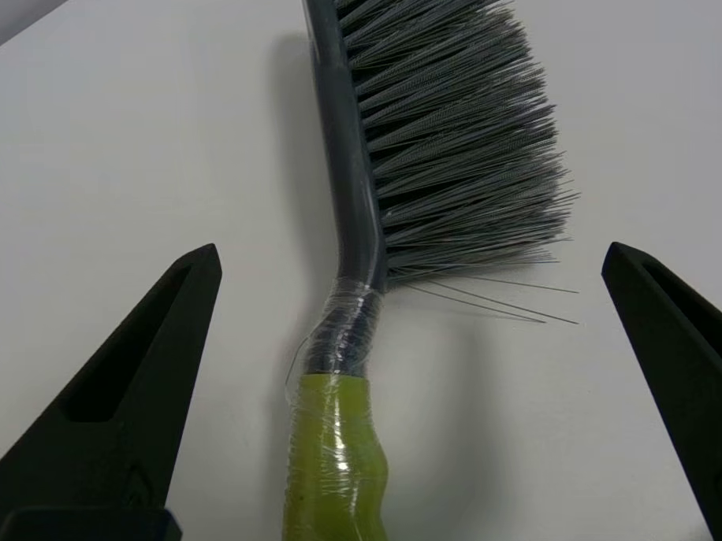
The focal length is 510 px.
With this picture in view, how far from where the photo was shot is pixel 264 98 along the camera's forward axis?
0.765 feet

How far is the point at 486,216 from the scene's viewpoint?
175mm

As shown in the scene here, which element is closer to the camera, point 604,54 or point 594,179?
point 594,179

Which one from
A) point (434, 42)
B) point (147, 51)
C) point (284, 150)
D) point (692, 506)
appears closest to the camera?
point (692, 506)

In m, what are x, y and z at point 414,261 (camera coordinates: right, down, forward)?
(0.019, -0.003, 0.179)

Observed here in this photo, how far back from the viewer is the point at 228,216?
210mm

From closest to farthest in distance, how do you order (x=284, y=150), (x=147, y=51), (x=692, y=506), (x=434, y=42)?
(x=692, y=506), (x=434, y=42), (x=284, y=150), (x=147, y=51)

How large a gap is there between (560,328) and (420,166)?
7.6 centimetres

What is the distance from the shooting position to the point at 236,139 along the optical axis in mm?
225

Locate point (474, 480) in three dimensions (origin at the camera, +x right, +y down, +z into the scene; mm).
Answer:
(37, 68, 161)

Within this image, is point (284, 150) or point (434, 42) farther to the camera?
point (284, 150)

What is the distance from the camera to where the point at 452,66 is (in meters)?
0.179

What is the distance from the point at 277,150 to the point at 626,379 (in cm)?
16.3

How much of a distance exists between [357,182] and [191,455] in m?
0.109

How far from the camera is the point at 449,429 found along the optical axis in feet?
0.553

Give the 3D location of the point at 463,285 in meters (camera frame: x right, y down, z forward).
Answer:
(0.038, 0.006, 0.188)

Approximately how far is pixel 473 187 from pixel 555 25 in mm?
118

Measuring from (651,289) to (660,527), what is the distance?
0.097 metres

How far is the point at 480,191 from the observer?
174 millimetres

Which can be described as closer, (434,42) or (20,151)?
(434,42)

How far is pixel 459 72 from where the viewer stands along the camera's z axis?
179mm

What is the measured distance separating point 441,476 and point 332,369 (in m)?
0.054

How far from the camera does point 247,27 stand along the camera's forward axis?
25.2 cm
